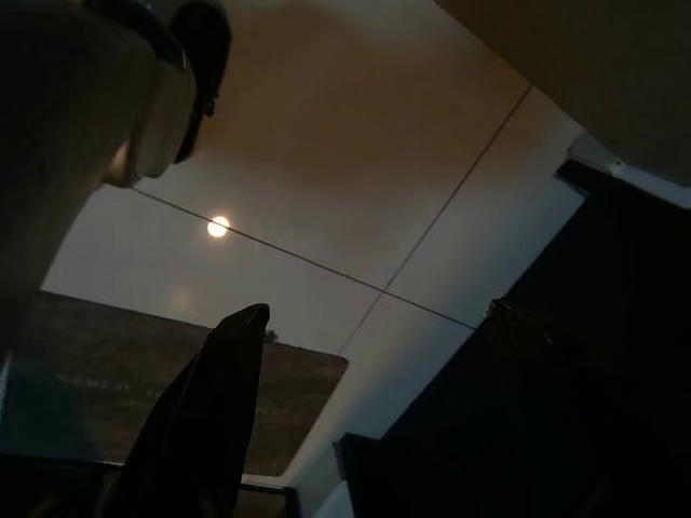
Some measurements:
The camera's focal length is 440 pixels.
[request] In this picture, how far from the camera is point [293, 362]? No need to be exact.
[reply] It's about 84 centimeters away.
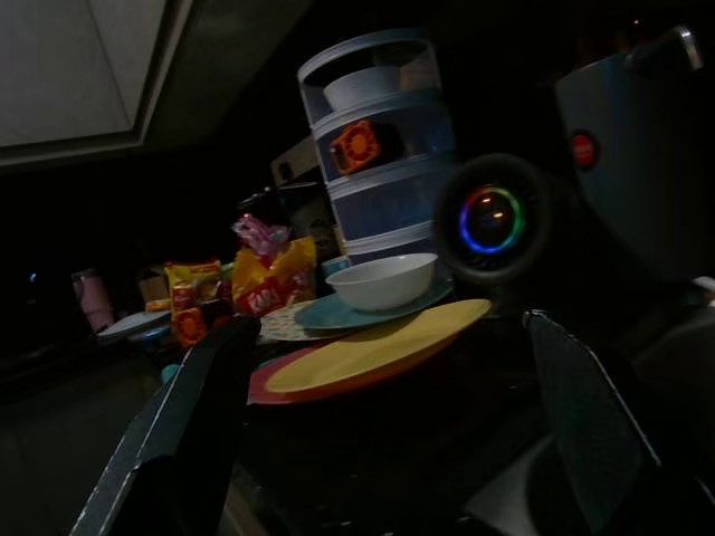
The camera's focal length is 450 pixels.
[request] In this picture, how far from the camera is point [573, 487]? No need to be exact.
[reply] It's about 9 centimeters away.
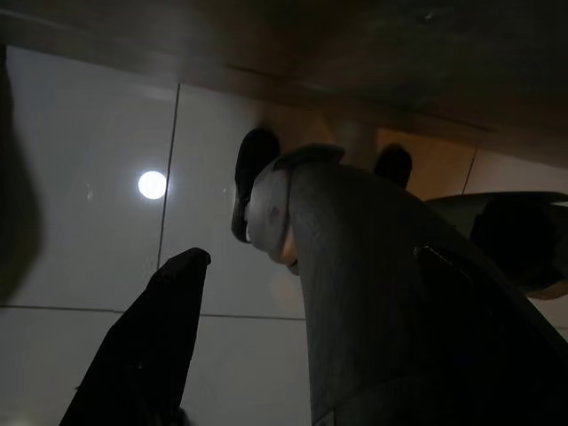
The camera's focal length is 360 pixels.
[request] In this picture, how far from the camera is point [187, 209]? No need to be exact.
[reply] It's about 57 centimeters away.
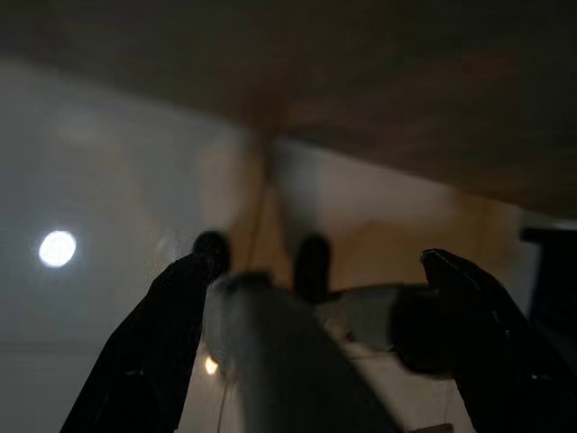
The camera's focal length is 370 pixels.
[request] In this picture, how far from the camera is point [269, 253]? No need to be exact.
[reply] It's about 67 centimeters away.
